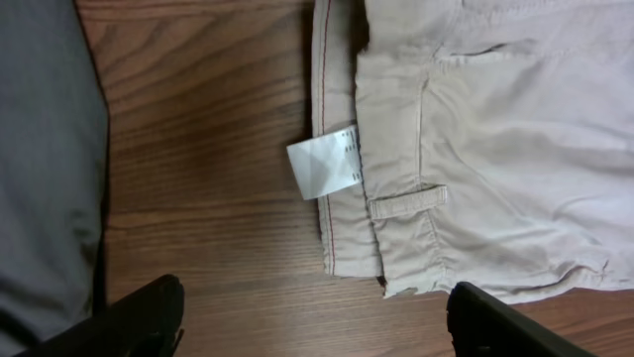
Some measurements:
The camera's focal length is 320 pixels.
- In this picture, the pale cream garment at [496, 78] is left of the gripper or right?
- right
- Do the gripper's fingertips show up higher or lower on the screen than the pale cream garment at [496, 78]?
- lower
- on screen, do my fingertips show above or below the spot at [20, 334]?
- above
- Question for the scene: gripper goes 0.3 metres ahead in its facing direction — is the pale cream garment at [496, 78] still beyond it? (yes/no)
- no
